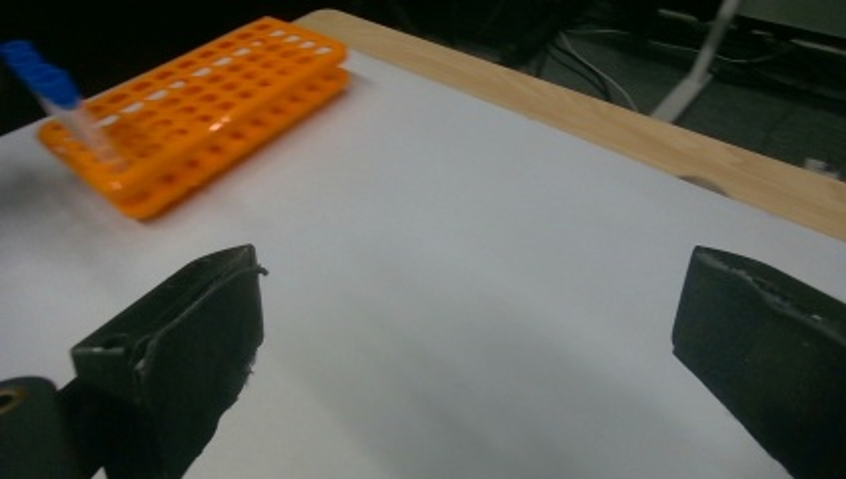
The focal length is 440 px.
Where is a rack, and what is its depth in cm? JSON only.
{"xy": [200, 110], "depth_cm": 35.0}
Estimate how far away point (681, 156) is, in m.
0.386
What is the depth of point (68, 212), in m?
0.350
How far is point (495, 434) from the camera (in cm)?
22.6
